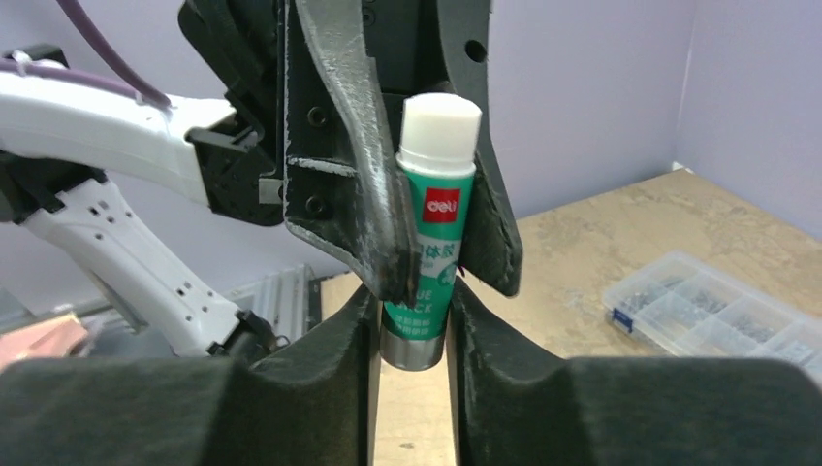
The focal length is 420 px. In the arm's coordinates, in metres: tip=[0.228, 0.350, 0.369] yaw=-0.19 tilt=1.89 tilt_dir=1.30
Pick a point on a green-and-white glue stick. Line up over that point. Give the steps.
Green-and-white glue stick: at (440, 116)
Spot straight below the gripper: (413, 313)
Gap right in the image ≈ 0.023 m
Gap up in the image ≈ -0.027 m (as if seen from straight overhead; perspective puts the point's pixel above the landing spot)
Image right, in the arm's axes = (cos(yaw), sin(yaw)) = (cos(-0.19), sin(-0.19)) = (0.982, -0.189)
Image up, in the arm's axes = (-sin(yaw), cos(yaw)) = (0.189, 0.982)
Move = gap right × image right + gap up × image up = 0.023 × (0.982, -0.189) + (-0.027) × (0.189, 0.982) = (0.017, -0.031) m
Target = tip + move = (0.228, 0.350) + (0.017, -0.031) = (0.245, 0.319) m
Length of the move = √(0.017² + (-0.031)²) = 0.035 m
Lined up to begin with (within 0.02 m)? 0.035 ≥ 0.02, so no
